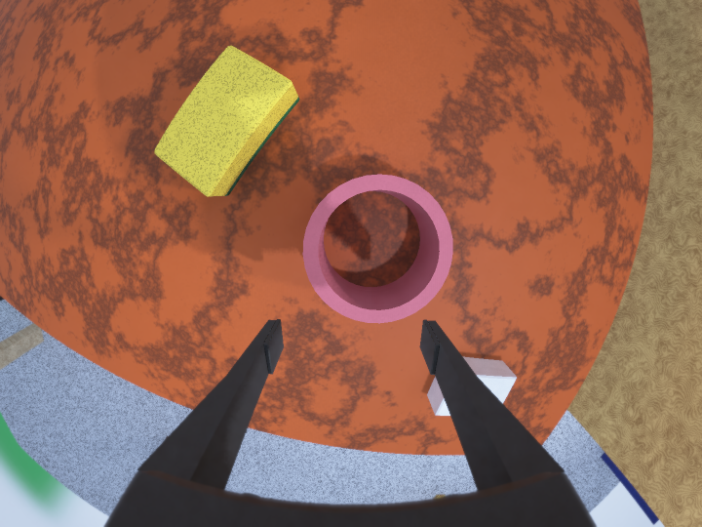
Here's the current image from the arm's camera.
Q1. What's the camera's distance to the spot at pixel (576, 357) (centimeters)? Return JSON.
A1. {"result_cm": 25.9}

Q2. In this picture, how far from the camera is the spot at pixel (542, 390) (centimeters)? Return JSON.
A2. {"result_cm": 26.8}

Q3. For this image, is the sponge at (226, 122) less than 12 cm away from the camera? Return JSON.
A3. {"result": false}

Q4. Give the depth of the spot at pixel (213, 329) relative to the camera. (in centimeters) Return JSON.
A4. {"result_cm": 23.6}

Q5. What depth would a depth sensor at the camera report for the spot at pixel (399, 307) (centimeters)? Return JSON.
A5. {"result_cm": 18.3}

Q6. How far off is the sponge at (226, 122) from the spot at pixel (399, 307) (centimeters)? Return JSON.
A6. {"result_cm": 16.9}

